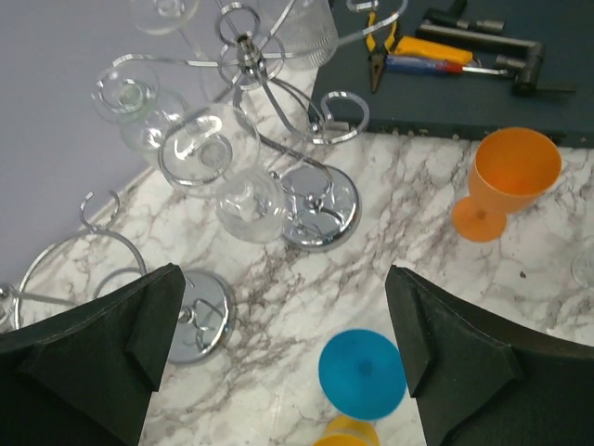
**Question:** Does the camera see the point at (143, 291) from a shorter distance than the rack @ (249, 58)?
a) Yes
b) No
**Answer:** a)

